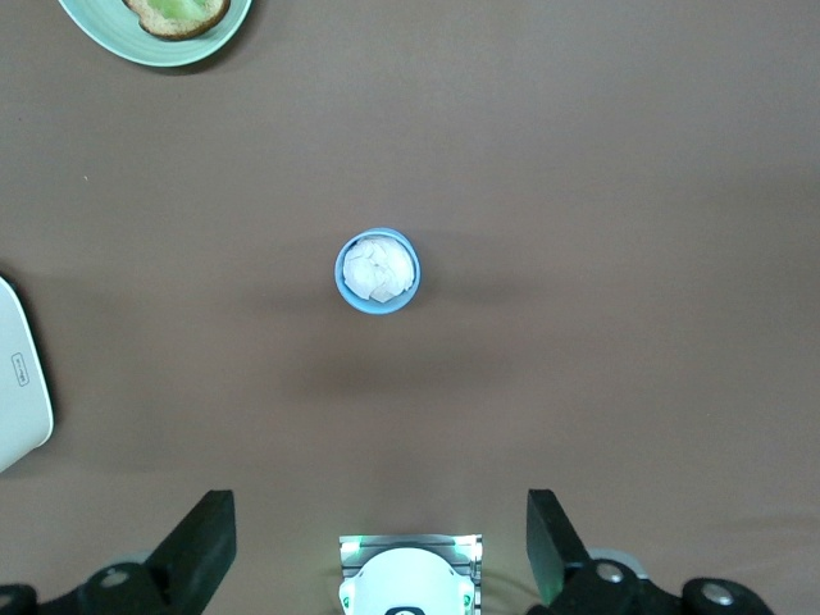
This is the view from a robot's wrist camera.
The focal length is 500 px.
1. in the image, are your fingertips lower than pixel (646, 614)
no
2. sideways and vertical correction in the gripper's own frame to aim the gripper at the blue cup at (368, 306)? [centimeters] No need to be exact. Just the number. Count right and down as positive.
[-3, -4]
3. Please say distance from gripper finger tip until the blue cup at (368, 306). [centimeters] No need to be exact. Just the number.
33
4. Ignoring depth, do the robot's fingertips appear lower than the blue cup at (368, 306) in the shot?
yes
